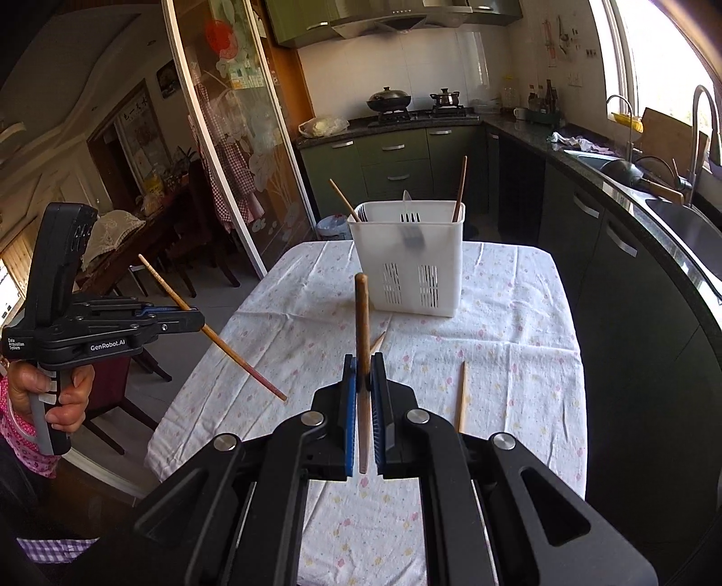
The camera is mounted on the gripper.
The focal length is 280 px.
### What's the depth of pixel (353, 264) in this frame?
As far as I can tell, pixel (353, 264) is 0.55 meters from the camera.

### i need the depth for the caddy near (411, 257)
The distance between the lens and the caddy near (411, 257) is 0.34 meters.

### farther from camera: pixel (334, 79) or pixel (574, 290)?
Given pixel (334, 79) and pixel (574, 290), the farther one from the lens is pixel (334, 79).

